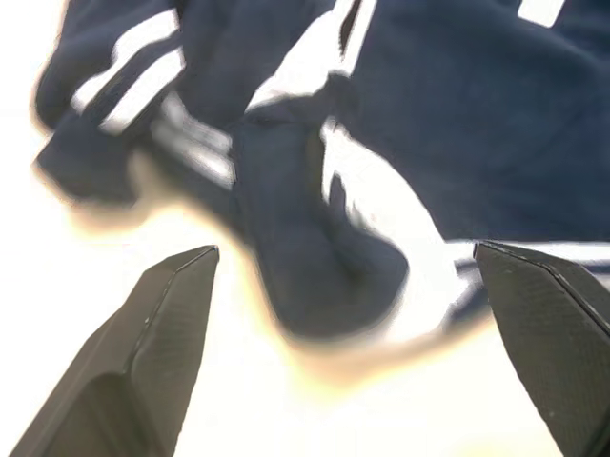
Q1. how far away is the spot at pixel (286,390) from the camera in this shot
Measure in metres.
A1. I'd say 0.174 m.

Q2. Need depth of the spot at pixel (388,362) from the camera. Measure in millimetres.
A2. About 179 mm.

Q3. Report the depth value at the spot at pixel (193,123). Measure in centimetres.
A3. Close to 20.0 cm.

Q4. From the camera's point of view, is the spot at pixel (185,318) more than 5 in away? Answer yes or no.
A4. No

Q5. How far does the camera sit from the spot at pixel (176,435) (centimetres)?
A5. The depth is 6.9 cm.

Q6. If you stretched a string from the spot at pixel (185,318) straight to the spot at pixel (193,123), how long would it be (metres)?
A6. 0.149 m or so.

